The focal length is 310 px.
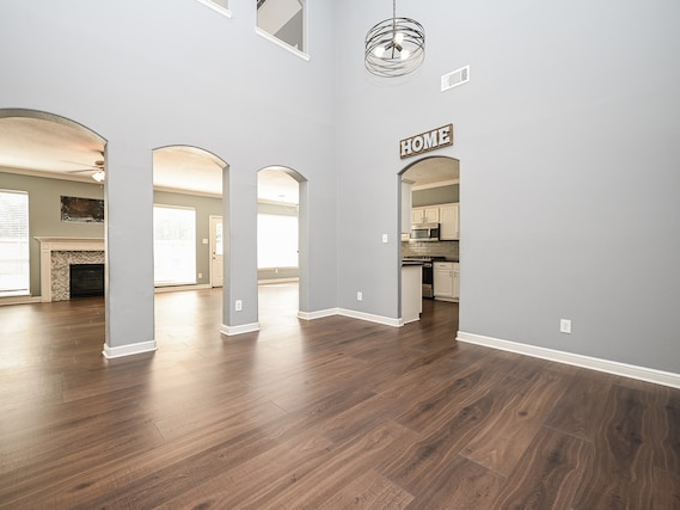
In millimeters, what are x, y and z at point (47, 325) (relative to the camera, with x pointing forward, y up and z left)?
(4424, -1043, 4342)

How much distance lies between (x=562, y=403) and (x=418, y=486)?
154cm

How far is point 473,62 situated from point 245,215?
3.34 meters

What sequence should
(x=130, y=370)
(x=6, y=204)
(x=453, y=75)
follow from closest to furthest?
1. (x=130, y=370)
2. (x=453, y=75)
3. (x=6, y=204)

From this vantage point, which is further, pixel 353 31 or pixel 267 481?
pixel 353 31

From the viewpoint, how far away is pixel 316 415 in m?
2.12

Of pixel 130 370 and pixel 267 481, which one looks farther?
pixel 130 370

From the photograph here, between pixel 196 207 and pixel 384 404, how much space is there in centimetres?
830

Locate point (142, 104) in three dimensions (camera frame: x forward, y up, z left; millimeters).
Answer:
(3269, 1624, 2132)

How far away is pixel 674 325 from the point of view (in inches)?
107

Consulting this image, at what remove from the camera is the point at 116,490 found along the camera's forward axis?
1399 mm

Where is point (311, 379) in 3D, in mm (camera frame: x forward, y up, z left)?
(2702, -1079, 256)

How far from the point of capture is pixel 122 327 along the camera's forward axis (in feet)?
10.4

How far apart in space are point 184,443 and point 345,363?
1623mm

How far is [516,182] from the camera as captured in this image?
3.47 m

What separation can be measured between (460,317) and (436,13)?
387 cm

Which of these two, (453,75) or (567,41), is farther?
(453,75)

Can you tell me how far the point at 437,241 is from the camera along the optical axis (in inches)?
306

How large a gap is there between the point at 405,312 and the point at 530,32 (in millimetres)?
3631

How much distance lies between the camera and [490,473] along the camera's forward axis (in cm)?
161

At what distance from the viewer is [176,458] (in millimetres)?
1639

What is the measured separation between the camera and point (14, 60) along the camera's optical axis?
2.57m

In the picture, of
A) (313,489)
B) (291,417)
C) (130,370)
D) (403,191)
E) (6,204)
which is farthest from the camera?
(6,204)
